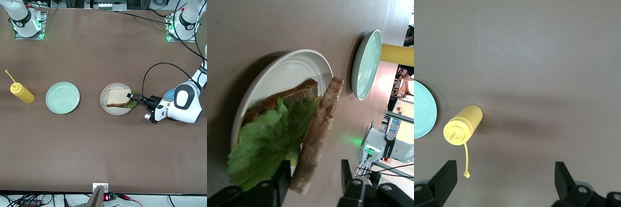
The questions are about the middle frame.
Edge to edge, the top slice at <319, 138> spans 2.2 cm.
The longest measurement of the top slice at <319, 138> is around 13.2 cm.
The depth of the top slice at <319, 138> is 16.4 cm.
